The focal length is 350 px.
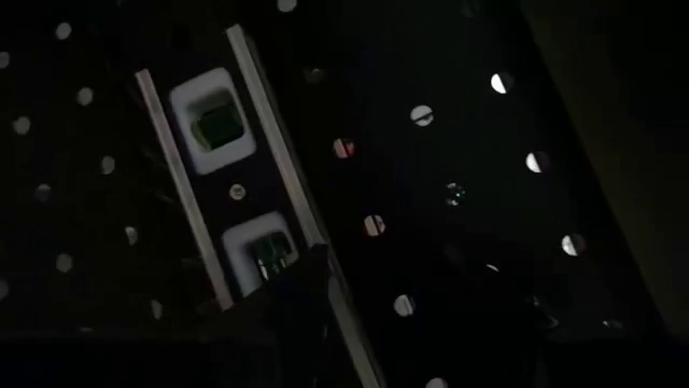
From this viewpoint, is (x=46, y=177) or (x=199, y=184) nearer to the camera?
(x=199, y=184)

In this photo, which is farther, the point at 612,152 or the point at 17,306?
the point at 17,306

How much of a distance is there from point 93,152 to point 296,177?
0.096m

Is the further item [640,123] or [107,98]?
[107,98]

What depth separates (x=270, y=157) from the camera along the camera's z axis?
12.4 cm

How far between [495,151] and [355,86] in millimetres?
59

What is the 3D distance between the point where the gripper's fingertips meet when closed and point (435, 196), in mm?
38

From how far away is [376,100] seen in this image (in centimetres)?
13.8

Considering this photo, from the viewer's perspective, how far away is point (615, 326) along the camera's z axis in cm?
12.5

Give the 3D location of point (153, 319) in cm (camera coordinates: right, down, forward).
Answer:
(-7.9, 5.1, 14.3)

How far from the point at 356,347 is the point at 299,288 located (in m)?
0.062

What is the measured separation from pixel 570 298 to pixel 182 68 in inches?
6.58

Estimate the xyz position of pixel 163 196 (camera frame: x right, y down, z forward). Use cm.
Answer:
(-7.6, 0.0, 14.5)

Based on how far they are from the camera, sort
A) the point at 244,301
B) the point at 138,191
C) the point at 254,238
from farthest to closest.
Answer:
the point at 138,191
the point at 254,238
the point at 244,301

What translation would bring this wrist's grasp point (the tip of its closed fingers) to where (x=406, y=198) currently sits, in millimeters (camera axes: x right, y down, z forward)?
(12, -17, 25)

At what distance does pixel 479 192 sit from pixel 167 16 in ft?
0.457

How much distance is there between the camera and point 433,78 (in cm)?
13.6

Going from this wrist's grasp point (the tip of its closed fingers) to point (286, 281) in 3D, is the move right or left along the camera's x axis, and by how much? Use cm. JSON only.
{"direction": "left", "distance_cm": 2.4}

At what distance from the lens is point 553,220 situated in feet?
0.423

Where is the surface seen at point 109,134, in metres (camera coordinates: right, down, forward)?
(-0.102, -0.026, 0.150)

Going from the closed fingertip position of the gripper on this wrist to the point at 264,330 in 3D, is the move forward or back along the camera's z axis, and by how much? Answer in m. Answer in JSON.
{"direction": "back", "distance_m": 0.051}

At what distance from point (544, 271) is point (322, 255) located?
0.086 metres

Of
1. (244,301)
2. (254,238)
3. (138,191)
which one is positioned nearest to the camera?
(244,301)

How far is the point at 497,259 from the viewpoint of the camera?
13.0 cm

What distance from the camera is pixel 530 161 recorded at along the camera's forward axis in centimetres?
13.1

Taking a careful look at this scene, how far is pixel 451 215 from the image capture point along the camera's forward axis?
0.133 meters

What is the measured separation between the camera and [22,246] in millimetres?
152
